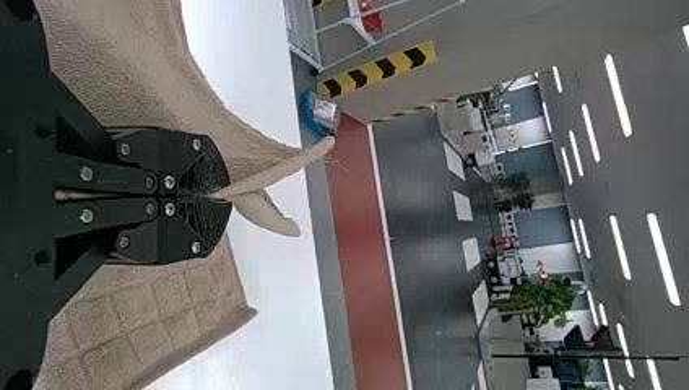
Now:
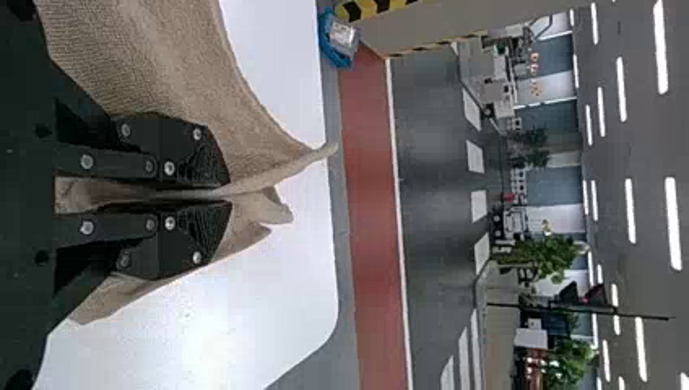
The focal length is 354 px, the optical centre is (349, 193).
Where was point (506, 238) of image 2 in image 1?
[503, 283]
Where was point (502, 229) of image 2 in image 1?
[499, 275]
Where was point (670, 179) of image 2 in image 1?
[651, 215]
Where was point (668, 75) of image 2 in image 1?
[630, 120]
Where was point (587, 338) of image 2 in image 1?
[602, 384]
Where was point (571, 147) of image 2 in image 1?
[553, 187]
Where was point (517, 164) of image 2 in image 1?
[504, 208]
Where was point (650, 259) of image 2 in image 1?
[649, 295]
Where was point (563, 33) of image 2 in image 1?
[529, 83]
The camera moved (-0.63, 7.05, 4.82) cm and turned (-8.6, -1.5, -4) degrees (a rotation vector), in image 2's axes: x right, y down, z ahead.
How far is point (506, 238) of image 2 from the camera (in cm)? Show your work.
Same point in image 1: (503, 283)
Lens distortion: small
Corrected for the turn = (503, 283) rotated by (8.6, 1.5, 4) degrees = (505, 239)
Parallax in x = 505 - 506 = -1 px, too small to triangulate
Depth by eye ~ 891.1 cm
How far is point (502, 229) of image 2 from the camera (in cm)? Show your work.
Same point in image 1: (499, 275)
Lens distortion: small
Corrected for the turn = (499, 275) rotated by (8.6, 1.5, 4) degrees = (502, 231)
Parallax in y = 231 - 229 = 2 px, too small to triangulate
Depth by eye ~ 911.1 cm
